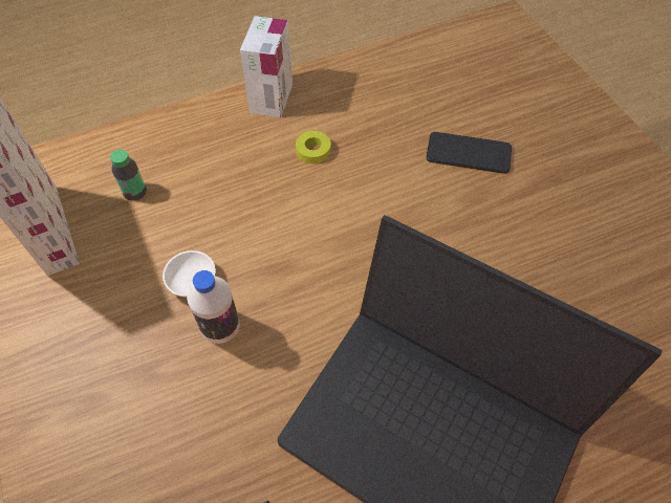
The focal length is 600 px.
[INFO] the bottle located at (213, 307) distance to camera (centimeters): 83.8
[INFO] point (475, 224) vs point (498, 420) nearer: point (498, 420)
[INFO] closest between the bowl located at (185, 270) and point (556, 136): bowl located at (185, 270)
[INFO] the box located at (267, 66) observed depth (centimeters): 108.1
